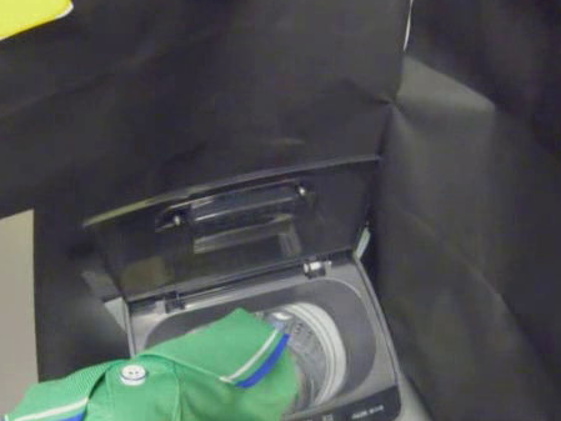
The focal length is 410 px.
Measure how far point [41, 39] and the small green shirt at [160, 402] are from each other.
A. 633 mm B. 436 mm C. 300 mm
A. 633 mm
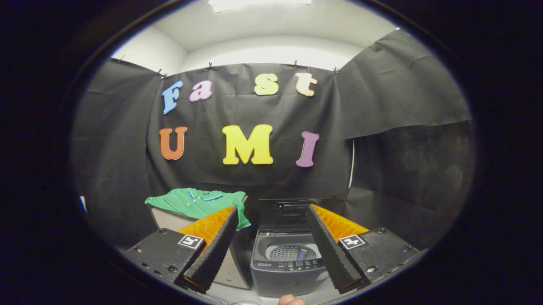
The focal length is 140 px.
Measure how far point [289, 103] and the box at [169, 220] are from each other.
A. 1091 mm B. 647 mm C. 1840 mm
A. 1091 mm
